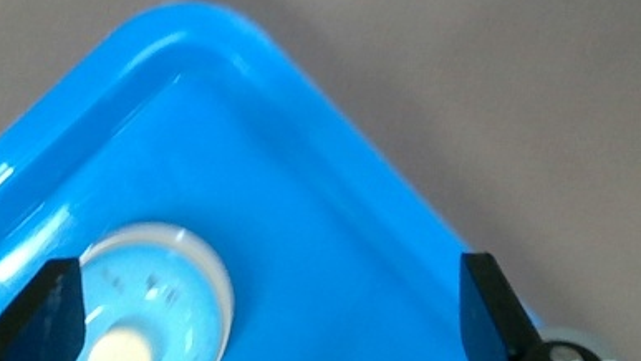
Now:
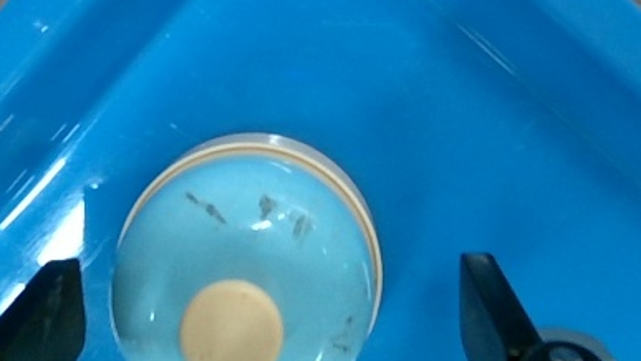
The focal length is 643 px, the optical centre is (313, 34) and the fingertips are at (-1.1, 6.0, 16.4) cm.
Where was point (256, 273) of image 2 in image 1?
[139, 325]
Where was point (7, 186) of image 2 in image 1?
out of view
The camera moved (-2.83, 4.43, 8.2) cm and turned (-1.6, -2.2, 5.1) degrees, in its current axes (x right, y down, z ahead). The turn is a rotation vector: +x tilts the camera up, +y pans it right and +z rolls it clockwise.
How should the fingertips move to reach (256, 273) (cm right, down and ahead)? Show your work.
Same point in image 1: (139, 325)
Lens distortion: small
With the camera's turn undone = (139, 325) rotated by (1.6, 2.2, -5.1) degrees = (192, 314)
Disparity in x = 192 - 256 = -64 px
Pixels from centre = 192 - 313 = -121 px
Depth = (focal length · move right - pixels from centre · move ahead) / disparity = (643 · (-2.83) - (-121) · 8.2) / (-64) = (-1819.69 - (-992.2)) / (-64) = -827.49 / (-64) = 12.9 cm
Right of the camera = (x - centre x) · depth / focal length = (256 - 313) · 12.9 / 643 = -1.1 cm
Down from the camera = (y - centre y) · depth / focal length = (273 - 34) · 12.9 / 643 = 4.8 cm
From the fingertips = (right, down, depth) - fingertips = (-1.1, 4.8, 12.9) - (-1.1, 6.0, 16.4) = (0.0, -1.2, -3.5) cm
Between the fingers? maybe
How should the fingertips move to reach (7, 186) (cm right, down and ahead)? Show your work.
Same point in image 1: out of view, so can't triangulate
Depth ≈ 16.1 cm
Right of the camera = (x - centre x) · depth / focal length = (7 - 313) · 16.1 / 643 = -7.7 cm
Down from the camera = (y - centre y) · depth / focal length = (186 - 34) · 16.1 / 643 = 3.8 cm
From the fingertips = (right, down, depth) - fingertips = (-7.7, 3.8, 16.1) - (-1.1, 6.0, 16.4) = (-6.6, -2.2, -0.3) cm
Between the fingers? no
